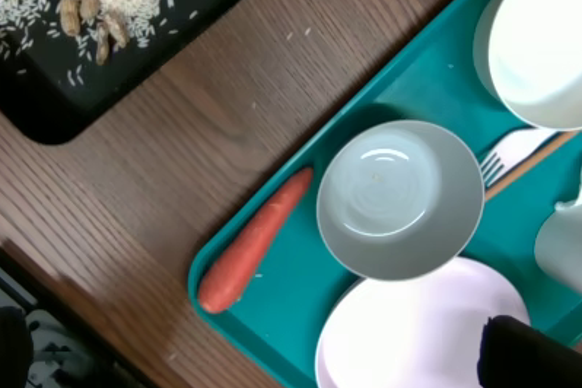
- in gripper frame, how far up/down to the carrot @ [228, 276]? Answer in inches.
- The up/down move of the end effector in its own frame that lines it up with the carrot @ [228, 276] is 6.3 in down.
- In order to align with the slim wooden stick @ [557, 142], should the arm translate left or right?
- Pretty sure it's right.
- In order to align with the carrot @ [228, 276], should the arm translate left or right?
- Pretty sure it's left.
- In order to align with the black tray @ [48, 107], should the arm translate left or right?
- Pretty sure it's left.
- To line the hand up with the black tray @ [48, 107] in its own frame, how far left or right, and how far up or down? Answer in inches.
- The in-plane displacement from the gripper axis to the black tray @ [48, 107] amounts to 6.0 in to the left and 1.6 in down.
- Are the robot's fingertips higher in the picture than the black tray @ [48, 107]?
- Nope.
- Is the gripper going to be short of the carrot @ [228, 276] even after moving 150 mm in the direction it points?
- Yep.
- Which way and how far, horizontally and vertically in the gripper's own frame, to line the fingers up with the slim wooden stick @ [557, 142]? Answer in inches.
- Move the gripper 9.4 in to the right and 2.9 in down.
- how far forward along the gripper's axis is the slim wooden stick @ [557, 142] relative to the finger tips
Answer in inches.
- Close to 10.7 in.
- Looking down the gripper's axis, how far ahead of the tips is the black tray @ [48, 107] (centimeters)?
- Still 25.7 cm.
